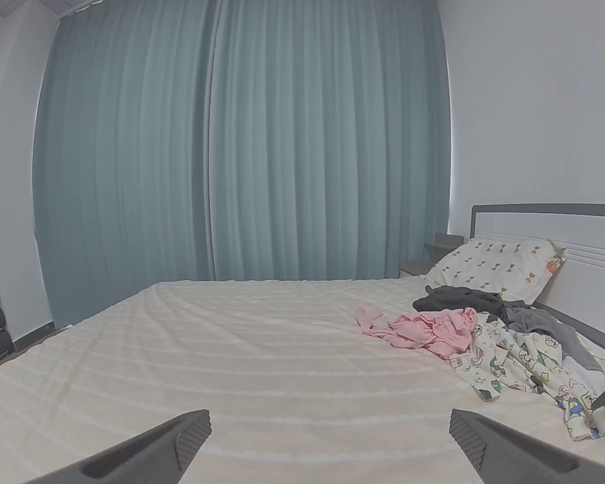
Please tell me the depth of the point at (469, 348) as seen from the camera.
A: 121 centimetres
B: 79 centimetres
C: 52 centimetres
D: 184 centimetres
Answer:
C
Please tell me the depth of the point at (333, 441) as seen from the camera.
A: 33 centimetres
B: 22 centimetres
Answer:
A
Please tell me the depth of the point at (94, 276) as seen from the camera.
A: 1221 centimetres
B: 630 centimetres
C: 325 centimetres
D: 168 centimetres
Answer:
D
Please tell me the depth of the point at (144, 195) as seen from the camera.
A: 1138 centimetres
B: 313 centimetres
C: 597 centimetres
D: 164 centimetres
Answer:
D
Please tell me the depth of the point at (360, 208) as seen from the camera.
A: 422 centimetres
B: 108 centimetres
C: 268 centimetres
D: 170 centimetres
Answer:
D
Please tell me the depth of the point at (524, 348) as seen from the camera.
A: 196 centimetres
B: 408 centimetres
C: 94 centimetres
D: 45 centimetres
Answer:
D
